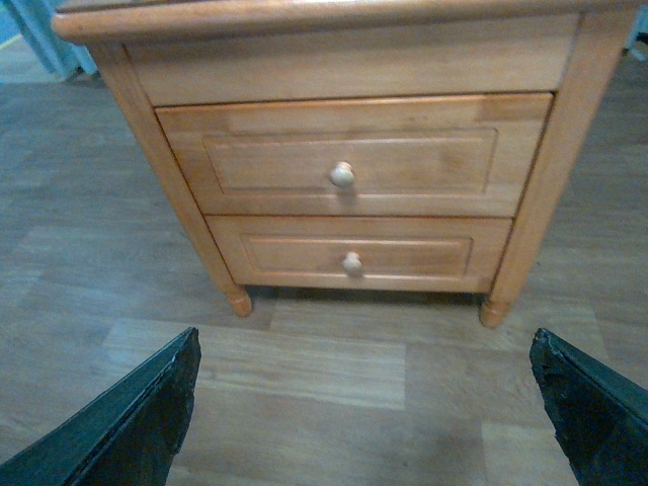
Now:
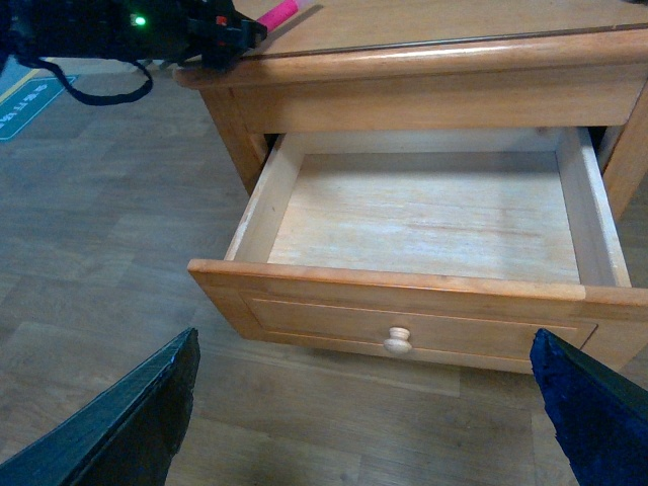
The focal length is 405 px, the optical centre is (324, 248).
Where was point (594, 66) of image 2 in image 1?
[524, 16]
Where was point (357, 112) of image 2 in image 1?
[274, 77]
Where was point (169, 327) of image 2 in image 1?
[78, 350]
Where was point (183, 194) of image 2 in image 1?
[106, 205]
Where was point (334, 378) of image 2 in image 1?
[267, 397]
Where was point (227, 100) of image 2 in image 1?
[122, 61]
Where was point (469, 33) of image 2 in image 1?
out of view
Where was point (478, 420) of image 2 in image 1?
[425, 435]
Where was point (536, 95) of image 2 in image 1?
[465, 53]
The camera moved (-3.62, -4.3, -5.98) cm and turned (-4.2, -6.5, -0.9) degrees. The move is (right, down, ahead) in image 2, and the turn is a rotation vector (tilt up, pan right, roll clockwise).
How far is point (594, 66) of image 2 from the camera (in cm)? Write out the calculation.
Match in image 1: (524, 16)
Lens distortion: small
Without the rotation = (524, 16) rotated by (4.2, 6.5, 0.9) degrees = (601, -39)
Shift in y = -39 − 66 = -105 px
Pixels from centre = -39 − 248 = -287 px
Depth = (focal length × move down − pixels from centre × move ahead) ÷ shift = (405 × (-4.3) − (-287) × (-5.98)) ÷ (-105) = (-1741.5 − 1716.26) ÷ (-105) = -3457.76 ÷ (-105) = 32.9 cm
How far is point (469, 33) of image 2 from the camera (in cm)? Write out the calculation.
Match in image 1: out of view, so can't triangulate
Estimated depth ≈ 33.7 cm
